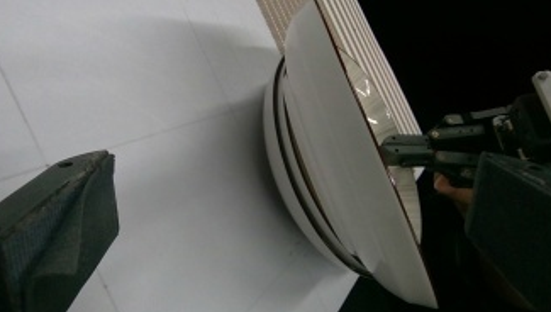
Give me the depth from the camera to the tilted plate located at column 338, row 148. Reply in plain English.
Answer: Maybe 154 millimetres.
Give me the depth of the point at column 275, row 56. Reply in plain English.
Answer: Maybe 306 millimetres.
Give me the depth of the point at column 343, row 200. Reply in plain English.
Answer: Maybe 160 millimetres.
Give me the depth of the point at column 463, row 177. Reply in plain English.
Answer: Maybe 290 millimetres.
